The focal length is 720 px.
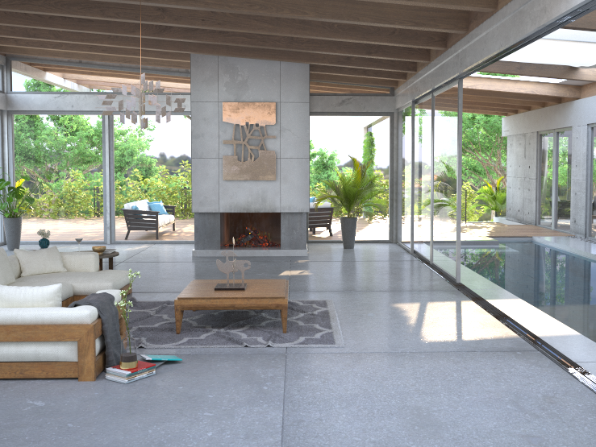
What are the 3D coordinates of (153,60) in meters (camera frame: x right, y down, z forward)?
(-2.78, -3.15, 13.83)

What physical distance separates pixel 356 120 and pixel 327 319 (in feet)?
25.9

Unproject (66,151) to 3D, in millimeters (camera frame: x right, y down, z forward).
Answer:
(-4642, -1461, 14535)

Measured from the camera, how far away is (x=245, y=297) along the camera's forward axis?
670cm

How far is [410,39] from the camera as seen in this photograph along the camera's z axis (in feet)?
30.7

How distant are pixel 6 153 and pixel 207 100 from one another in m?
4.81

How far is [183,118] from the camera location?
14494 millimetres

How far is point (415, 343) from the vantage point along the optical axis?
6.33 m

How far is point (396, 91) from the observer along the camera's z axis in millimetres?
14101

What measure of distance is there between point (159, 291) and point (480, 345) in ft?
14.4

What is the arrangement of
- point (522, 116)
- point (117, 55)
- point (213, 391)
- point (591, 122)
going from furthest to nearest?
point (522, 116) > point (591, 122) > point (117, 55) > point (213, 391)

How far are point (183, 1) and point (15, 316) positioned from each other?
14.3 feet

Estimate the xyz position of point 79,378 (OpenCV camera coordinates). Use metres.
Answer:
(-1.59, 1.13, 5.30)

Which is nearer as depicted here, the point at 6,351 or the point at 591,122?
the point at 6,351

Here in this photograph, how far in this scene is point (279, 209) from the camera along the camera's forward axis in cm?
1249

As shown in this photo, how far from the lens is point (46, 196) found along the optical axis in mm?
14608

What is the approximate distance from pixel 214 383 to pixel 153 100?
298 cm

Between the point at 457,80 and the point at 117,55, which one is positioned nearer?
the point at 457,80

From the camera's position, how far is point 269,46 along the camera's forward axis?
10508 millimetres

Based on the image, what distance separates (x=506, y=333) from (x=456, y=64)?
3.75m

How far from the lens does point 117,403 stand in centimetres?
480

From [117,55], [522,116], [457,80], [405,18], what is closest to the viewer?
[405,18]
